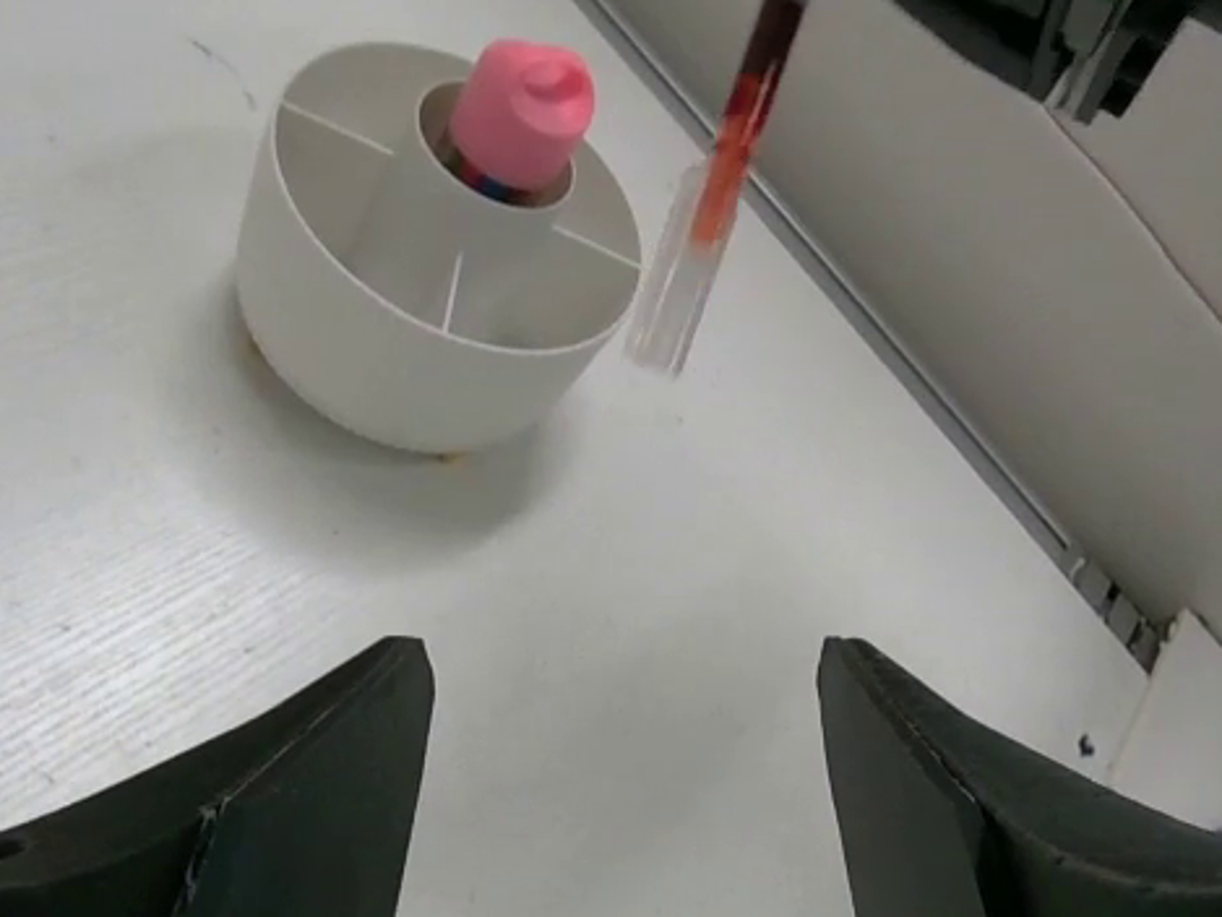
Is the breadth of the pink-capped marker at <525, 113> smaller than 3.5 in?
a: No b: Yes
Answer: b
